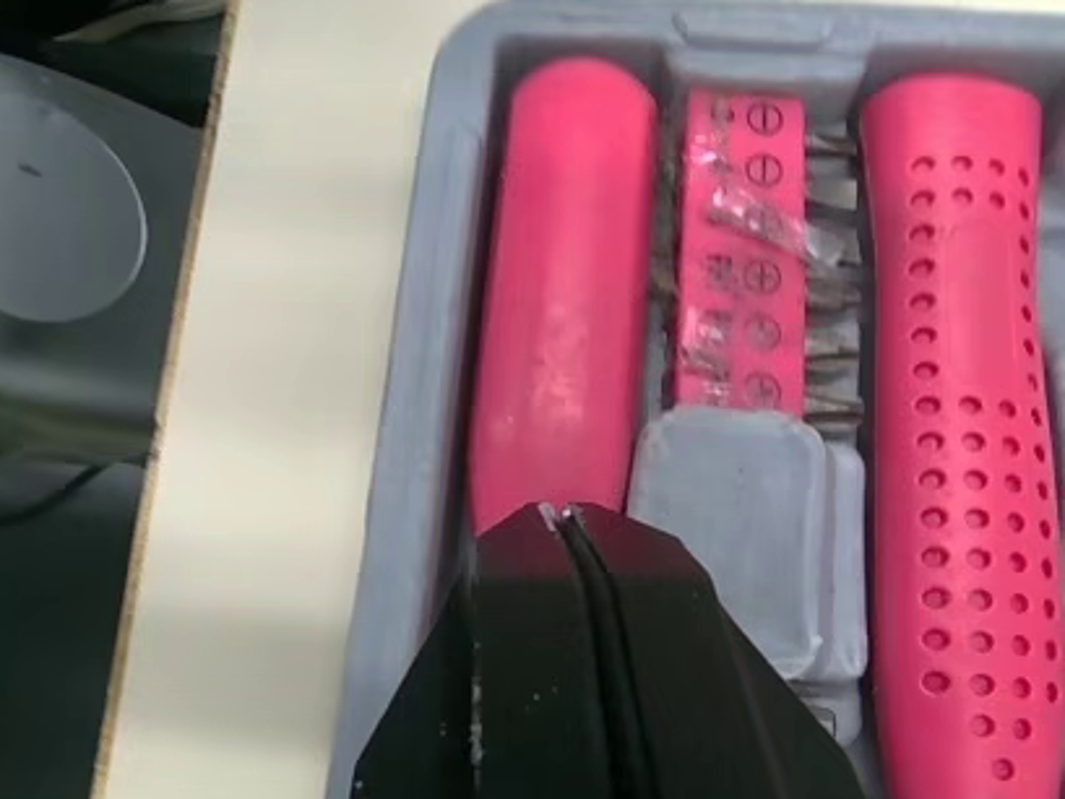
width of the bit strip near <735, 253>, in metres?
Best guess: 0.016 metres.
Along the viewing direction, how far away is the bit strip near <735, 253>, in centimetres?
About 12.5 centimetres.
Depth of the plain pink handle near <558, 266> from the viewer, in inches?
Estimated at 4.8 inches.
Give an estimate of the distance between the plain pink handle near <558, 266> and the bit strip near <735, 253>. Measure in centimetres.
Just about 2.2 centimetres.
